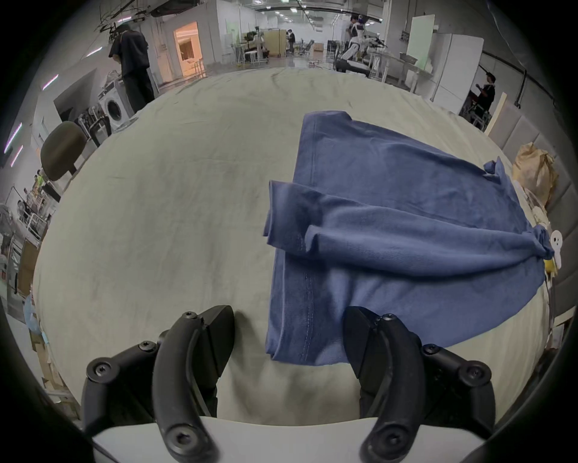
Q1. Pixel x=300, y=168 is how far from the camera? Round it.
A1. Around 19cm

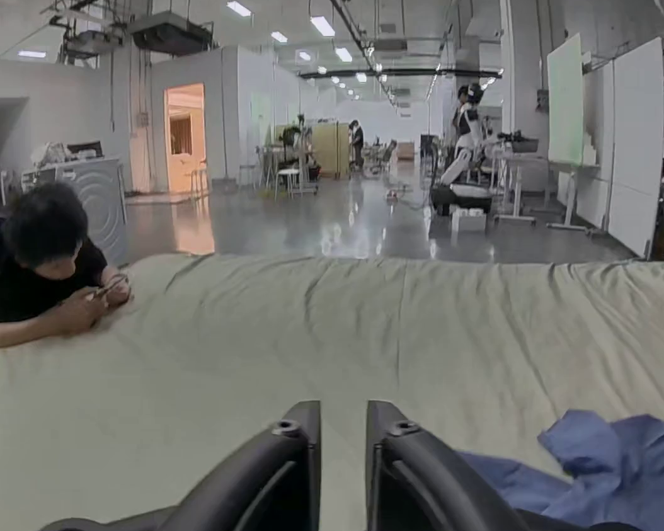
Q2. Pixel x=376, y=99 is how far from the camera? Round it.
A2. Around 686cm

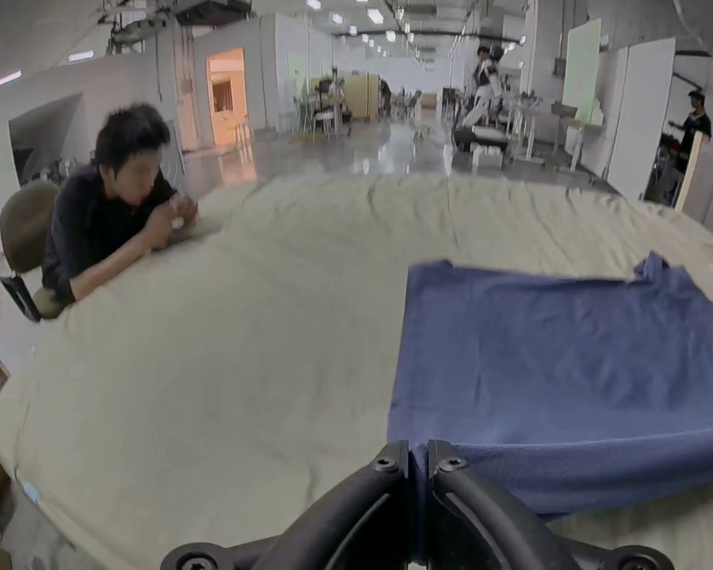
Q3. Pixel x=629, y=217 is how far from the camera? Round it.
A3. Around 69cm

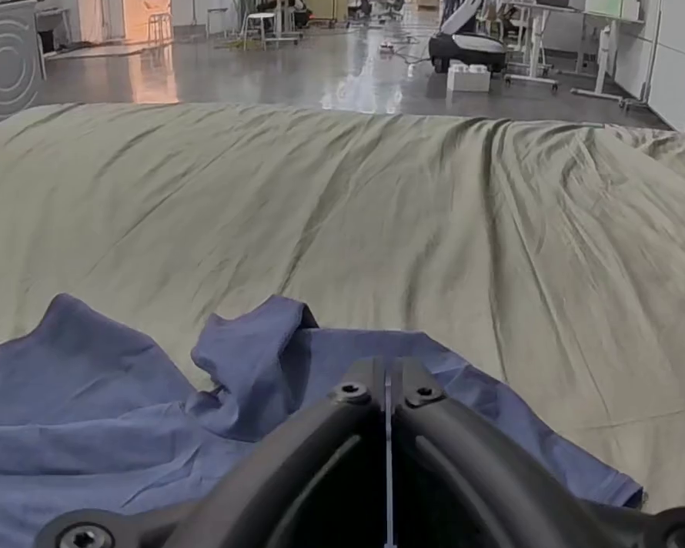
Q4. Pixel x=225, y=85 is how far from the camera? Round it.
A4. Around 356cm

